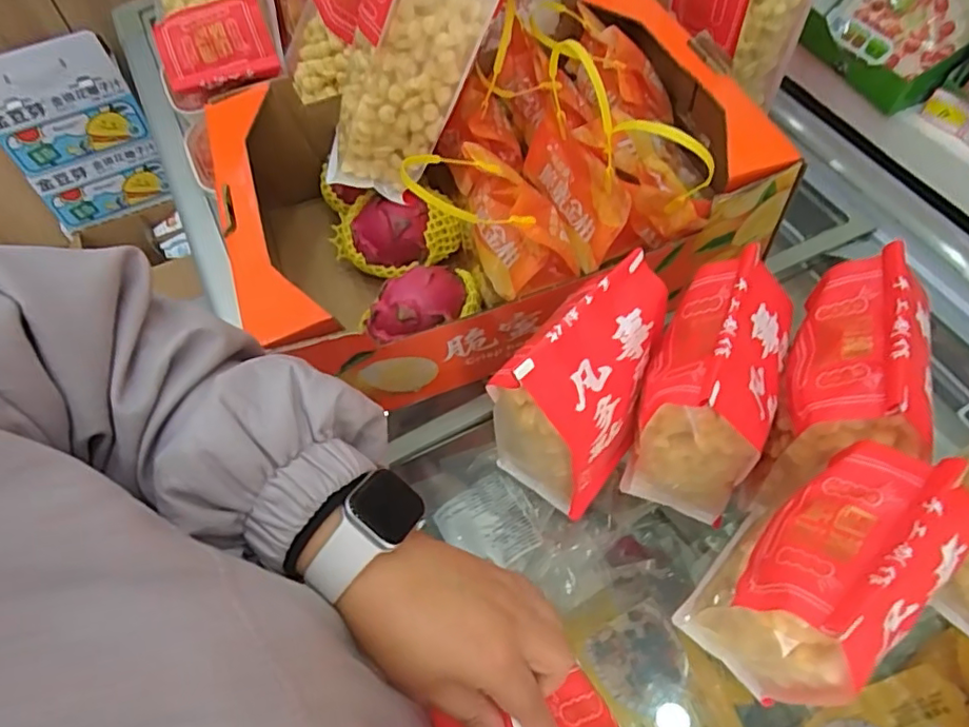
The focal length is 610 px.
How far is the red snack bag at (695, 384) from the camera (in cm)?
51.6
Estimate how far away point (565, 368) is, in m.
0.48
